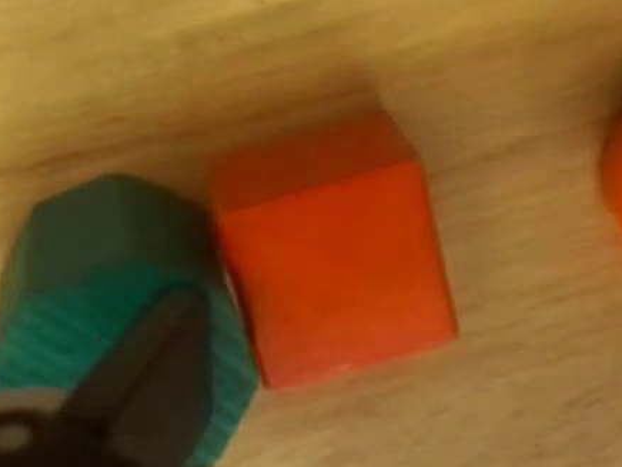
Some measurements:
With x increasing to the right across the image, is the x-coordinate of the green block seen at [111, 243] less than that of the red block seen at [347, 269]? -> Yes.
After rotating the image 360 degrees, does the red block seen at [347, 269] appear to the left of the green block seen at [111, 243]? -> No.
